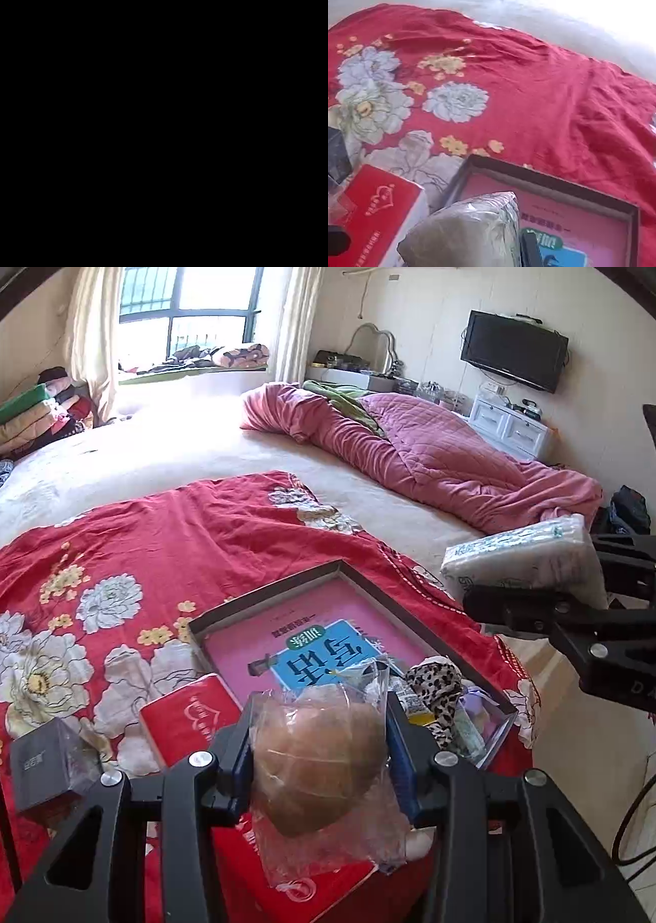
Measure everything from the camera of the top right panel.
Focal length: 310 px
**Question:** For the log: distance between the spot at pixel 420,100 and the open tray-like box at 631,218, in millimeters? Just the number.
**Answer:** 369

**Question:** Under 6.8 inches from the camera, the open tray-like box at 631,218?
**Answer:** no

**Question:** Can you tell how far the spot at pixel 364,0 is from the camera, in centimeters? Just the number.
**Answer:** 85.8

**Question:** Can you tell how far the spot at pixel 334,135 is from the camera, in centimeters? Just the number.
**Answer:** 35.4

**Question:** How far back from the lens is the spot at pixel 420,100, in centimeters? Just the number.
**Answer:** 51.1

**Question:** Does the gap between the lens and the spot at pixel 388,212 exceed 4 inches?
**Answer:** yes

